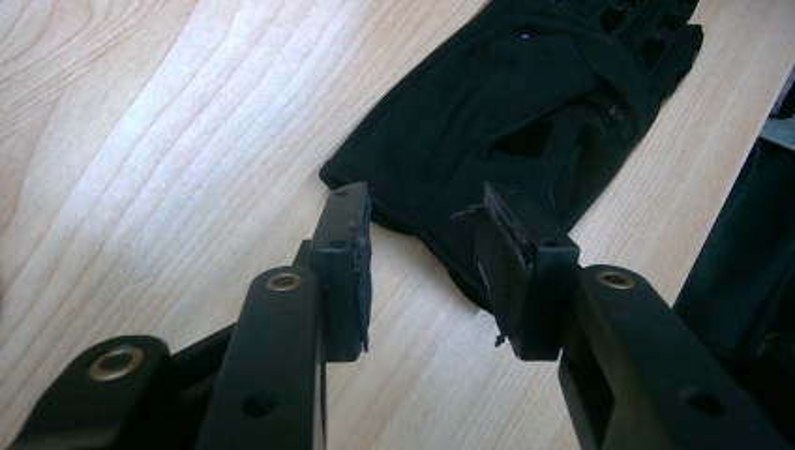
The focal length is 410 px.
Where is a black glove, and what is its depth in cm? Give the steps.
Position in the image: (522, 109)
Opposite edges: (448, 39), (611, 177)
Size in the image = sqrt((611 - 448)^2 + (177 - 39)^2) = 214 px
Real size: about 9.7 cm
Distance from the camera = focal length * real size / size in the image = 410 * 9.7 / 214 = 18.6 cm
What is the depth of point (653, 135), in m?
0.21
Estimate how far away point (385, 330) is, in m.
0.16
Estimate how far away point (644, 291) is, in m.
0.07
